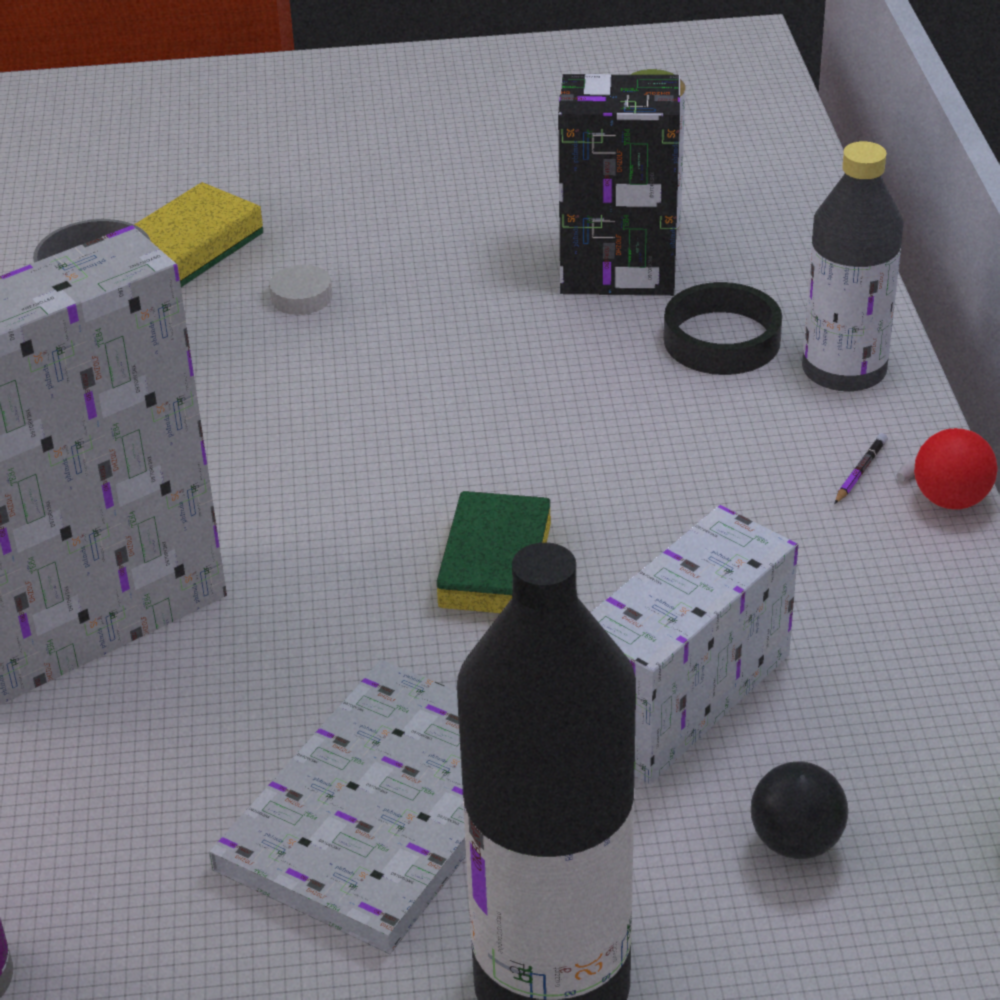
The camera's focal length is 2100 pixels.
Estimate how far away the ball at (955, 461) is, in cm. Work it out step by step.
Actual size ≈ 5.6 cm
Edge pixels: (955, 428), (955, 509)
Apparent size = 509 - 428 = 81 px
Distance from the camera = focal length * actual size / apparent size = 2100 * 5.6 / 81 = 145.2 cm
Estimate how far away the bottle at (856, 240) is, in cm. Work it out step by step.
Actual size ≈ 19.3 cm
Edge pixels: (843, 390), (865, 142)
Apparent size = sqrt((865 - 843)^2 + (390 - 142)^2) = 249 px
Distance from the camera = focal length * actual size / apparent size = 2100 * 19.3 / 249 = 162.8 cm
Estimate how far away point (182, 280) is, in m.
1.717
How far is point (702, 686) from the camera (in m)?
1.286
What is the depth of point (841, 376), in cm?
157.9
